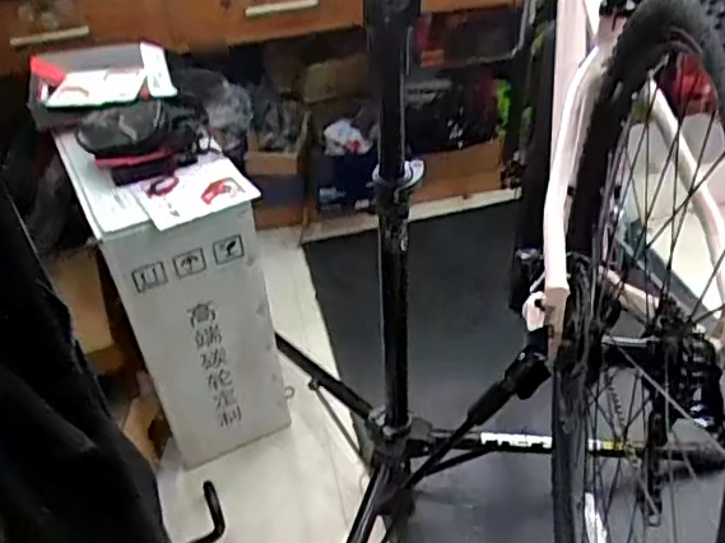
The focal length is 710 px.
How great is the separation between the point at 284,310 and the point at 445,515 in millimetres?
687

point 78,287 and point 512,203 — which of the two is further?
point 512,203

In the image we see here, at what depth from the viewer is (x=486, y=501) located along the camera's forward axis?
1.528m

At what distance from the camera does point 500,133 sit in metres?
2.229

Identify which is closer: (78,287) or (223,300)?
(223,300)

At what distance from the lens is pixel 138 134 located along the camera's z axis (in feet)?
4.265

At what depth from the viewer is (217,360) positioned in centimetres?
147.9

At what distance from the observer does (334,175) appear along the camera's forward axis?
6.763ft

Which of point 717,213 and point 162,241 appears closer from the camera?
point 717,213

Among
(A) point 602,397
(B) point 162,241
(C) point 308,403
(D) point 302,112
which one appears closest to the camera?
(A) point 602,397

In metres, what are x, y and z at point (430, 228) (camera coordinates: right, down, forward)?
(0.231, -0.146, 2.418)

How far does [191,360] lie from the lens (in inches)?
57.44

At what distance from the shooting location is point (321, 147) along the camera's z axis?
199.7 cm

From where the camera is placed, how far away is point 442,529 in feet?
4.814

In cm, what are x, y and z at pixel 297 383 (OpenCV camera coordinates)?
(-16.2, 27.9, 177.3)

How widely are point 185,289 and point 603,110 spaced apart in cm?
84.3

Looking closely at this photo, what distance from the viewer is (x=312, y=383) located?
5.305 ft

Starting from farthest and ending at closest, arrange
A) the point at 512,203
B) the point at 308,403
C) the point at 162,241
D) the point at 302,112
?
the point at 512,203, the point at 302,112, the point at 308,403, the point at 162,241

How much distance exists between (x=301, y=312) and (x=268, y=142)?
498 millimetres

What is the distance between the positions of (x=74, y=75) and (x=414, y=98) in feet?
3.433

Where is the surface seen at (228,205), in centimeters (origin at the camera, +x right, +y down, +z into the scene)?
(-23.6, -11.6, 125.6)

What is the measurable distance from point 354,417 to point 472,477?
0.921ft

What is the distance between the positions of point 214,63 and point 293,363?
35.69 inches
